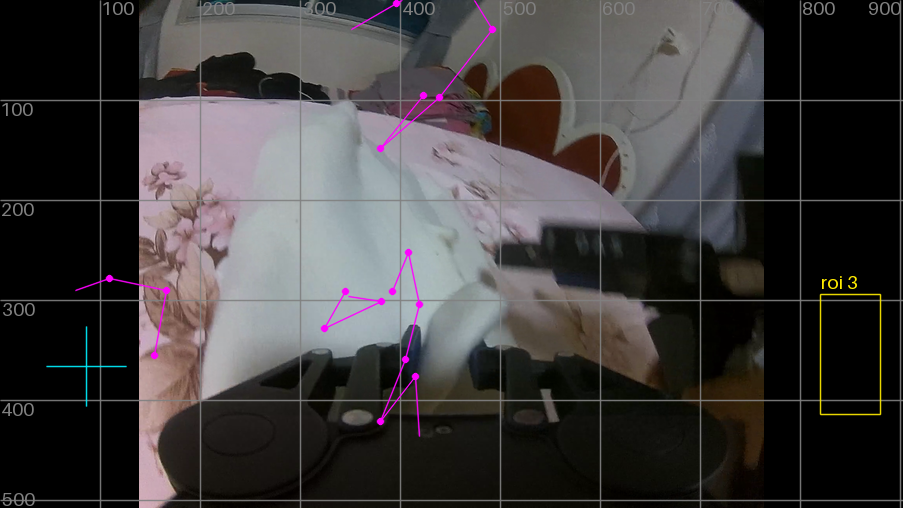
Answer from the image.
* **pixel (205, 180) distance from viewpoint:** 0.19 meters
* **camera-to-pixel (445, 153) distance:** 0.46 meters
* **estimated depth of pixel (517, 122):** 1.36 meters
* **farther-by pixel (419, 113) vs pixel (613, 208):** 0.49 meters
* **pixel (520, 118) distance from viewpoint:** 1.34 meters
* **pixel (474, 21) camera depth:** 1.48 meters
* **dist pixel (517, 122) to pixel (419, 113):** 0.52 meters
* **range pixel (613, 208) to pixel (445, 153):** 0.56 meters
